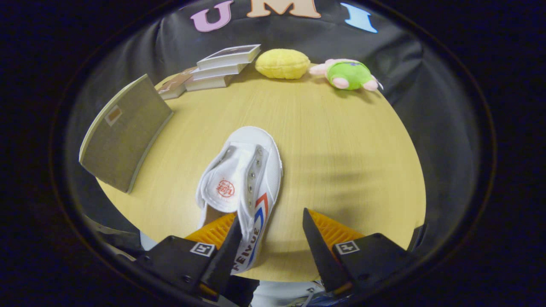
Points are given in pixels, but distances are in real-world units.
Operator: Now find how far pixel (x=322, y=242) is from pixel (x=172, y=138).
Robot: 35.3 centimeters
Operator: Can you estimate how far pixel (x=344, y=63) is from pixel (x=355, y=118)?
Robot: 18.7 centimeters
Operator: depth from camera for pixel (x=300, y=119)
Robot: 26.8 centimeters
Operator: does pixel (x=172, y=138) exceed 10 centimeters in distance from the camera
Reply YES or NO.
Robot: YES
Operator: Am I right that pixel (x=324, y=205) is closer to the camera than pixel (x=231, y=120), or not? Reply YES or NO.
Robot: YES
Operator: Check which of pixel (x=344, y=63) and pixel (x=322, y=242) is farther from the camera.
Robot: pixel (x=344, y=63)
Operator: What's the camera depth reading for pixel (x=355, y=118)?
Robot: 26.9 centimeters
